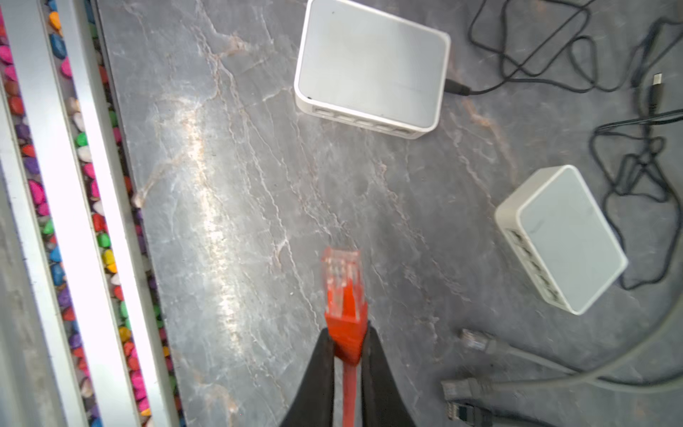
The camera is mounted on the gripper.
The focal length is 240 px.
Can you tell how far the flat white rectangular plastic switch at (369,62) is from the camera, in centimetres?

16.5 cm

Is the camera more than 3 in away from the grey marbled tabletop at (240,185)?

yep

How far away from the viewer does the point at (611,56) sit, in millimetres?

227 mm

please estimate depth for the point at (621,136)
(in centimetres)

23.1 cm

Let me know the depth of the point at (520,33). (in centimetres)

21.0 cm

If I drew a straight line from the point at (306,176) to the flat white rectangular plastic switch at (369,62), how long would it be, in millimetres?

86 mm

